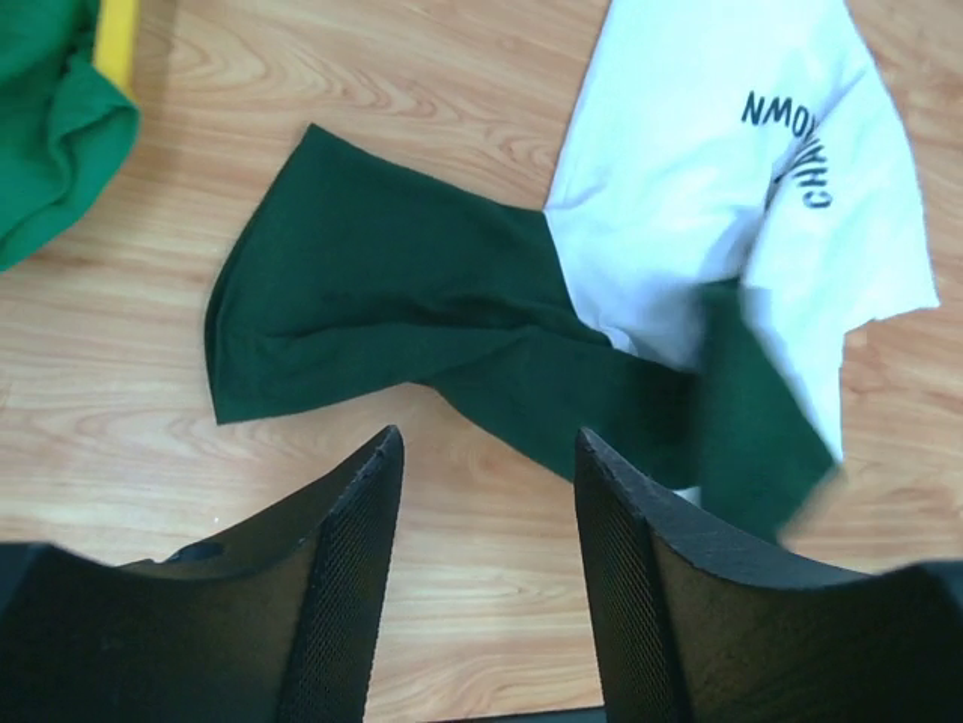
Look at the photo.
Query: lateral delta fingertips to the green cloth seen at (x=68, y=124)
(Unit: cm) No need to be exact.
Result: Left: 17cm.
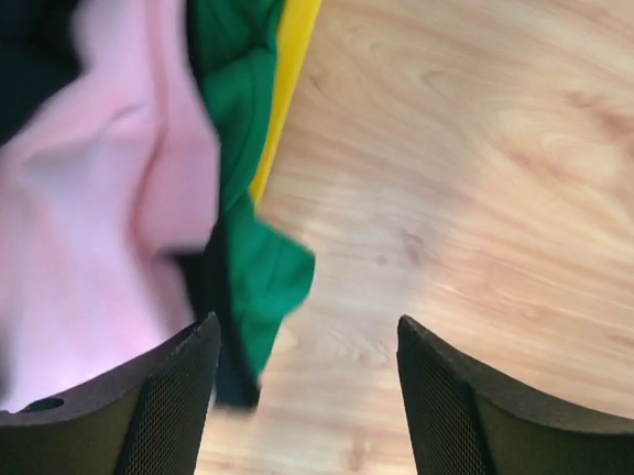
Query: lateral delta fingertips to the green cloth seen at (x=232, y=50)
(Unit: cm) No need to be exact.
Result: Left: 3cm.
